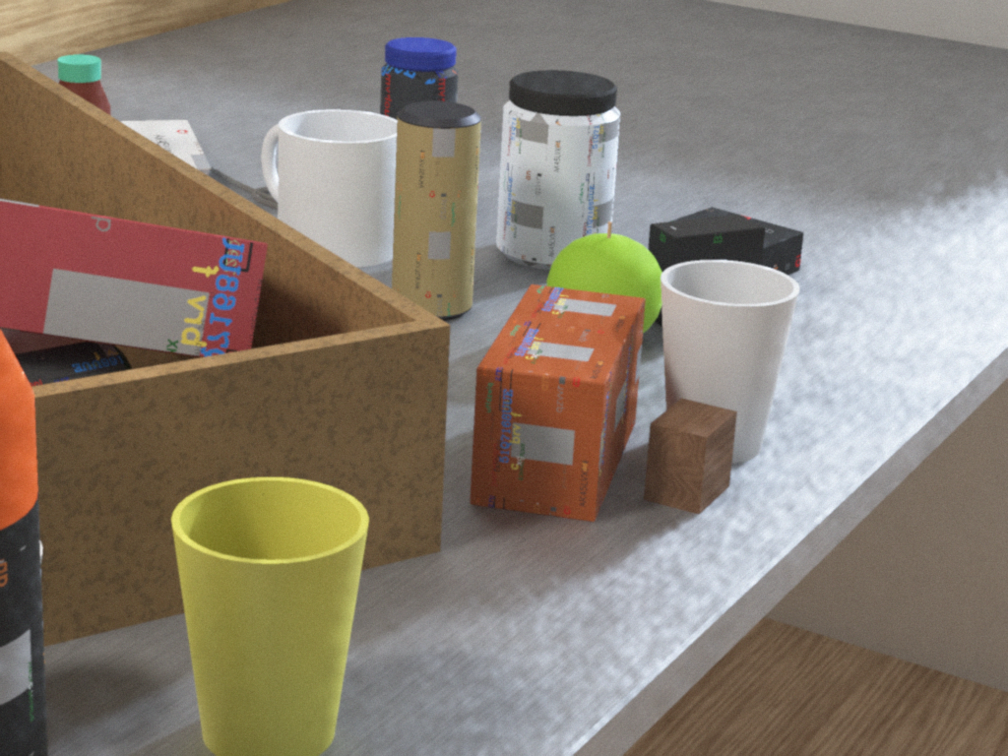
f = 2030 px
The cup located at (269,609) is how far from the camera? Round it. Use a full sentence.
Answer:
By my estimate, the cup located at (269,609) is 31 in from the camera.
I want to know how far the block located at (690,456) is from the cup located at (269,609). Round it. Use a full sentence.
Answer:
A straight line from the block located at (690,456) to the cup located at (269,609) would be 13 in long.
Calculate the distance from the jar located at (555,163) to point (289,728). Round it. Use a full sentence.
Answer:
The distance from the jar located at (555,163) to point (289,728) is 26 in.
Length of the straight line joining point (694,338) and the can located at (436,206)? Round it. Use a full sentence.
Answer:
As the crow flies, point (694,338) to the can located at (436,206) is 10 in.
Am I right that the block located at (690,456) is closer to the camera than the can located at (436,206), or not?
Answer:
Yes
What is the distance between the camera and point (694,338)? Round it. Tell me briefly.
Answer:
In camera coordinates, point (694,338) has a depth of 43 in.
